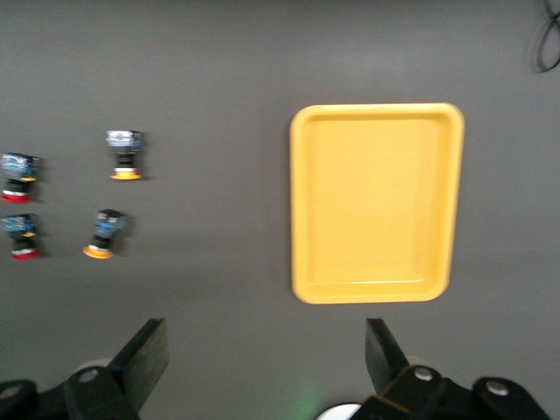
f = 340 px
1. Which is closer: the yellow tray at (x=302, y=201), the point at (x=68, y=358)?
the yellow tray at (x=302, y=201)
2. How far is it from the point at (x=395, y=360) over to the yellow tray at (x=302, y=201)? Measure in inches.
approx. 17.5in
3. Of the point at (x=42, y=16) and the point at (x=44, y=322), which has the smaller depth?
the point at (x=42, y=16)
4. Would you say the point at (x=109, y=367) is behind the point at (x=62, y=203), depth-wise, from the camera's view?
no
